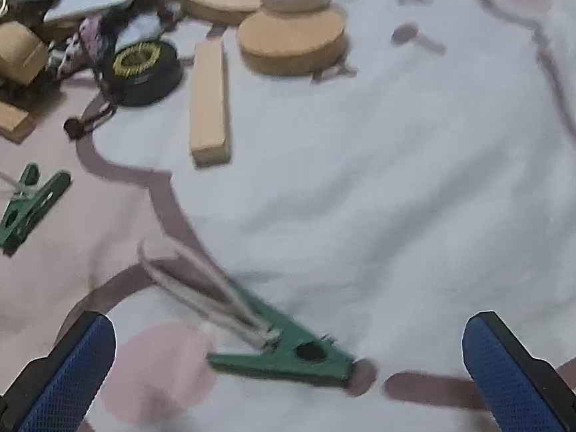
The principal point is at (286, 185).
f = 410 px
<question>What is the position of the green clip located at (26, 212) in cm, measured from the camera along the axes x right, y down, z forward?</question>
<answer>(-12.9, 0.8, 17.2)</answer>
<question>Where is the round wooden disc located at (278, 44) located with respect to the camera? Answer as x, y, z in cm, with axes x right, y down, z forward.</question>
<answer>(-0.7, -8.7, 22.3)</answer>
